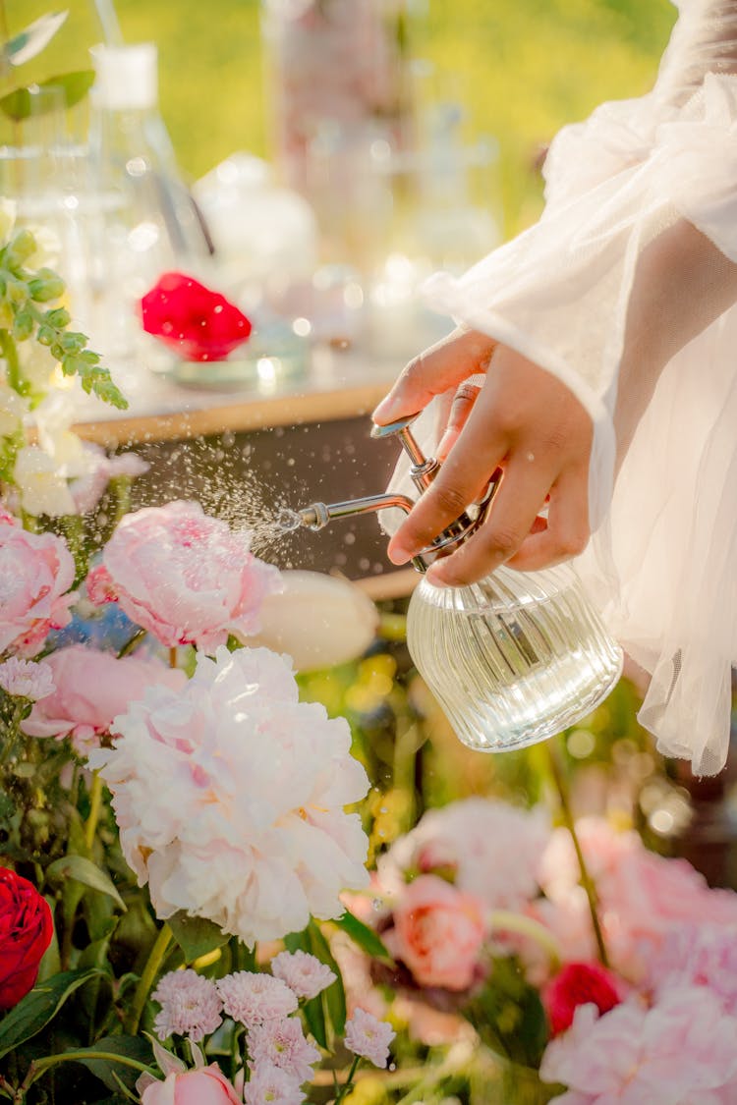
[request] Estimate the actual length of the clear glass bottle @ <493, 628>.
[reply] 5.9 in
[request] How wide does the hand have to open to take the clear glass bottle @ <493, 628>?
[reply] 3.0 in
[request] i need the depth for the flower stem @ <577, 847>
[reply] 33.3 in
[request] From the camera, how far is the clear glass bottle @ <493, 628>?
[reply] 28.9 in
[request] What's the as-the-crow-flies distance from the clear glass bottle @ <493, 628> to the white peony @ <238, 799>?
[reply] 5.9 in
